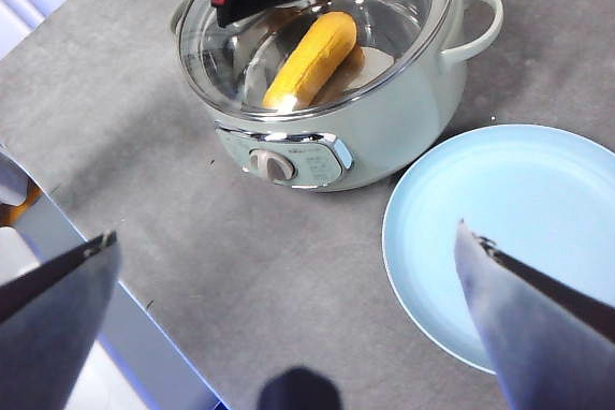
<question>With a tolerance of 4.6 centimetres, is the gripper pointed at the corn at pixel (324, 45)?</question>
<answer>yes</answer>
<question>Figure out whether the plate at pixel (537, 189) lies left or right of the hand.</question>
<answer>right</answer>
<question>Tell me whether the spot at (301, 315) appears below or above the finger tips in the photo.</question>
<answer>below</answer>
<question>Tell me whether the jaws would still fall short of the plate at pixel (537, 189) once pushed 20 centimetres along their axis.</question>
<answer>yes</answer>
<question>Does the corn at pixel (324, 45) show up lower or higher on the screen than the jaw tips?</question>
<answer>higher</answer>
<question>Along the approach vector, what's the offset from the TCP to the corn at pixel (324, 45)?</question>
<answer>336 millimetres</answer>
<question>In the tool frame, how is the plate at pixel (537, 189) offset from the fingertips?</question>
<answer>200 millimetres right / 100 millimetres down / 242 millimetres forward</answer>
